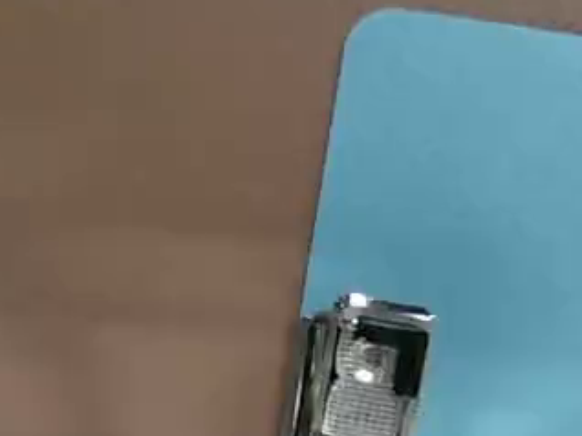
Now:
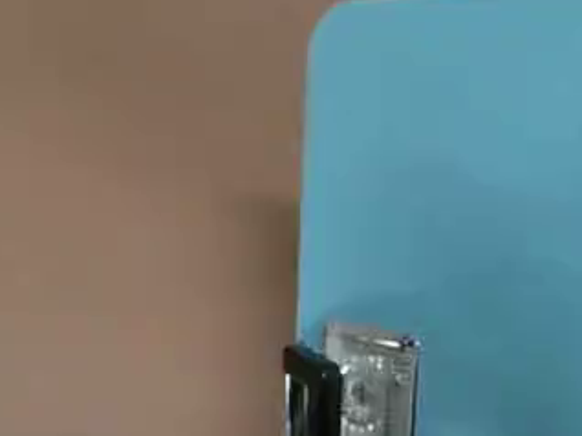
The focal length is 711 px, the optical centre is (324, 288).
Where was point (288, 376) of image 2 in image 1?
moved
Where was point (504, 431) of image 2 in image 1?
out of view
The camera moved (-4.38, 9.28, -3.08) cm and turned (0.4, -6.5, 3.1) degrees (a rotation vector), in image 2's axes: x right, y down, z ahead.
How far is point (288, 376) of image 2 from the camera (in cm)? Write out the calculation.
Match in image 1: it moved, so can't triangulate
Depth by eye ~ 14.8 cm
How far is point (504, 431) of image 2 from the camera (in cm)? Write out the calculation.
Match in image 1: out of view, so can't triangulate
Depth by eye ~ 14.6 cm
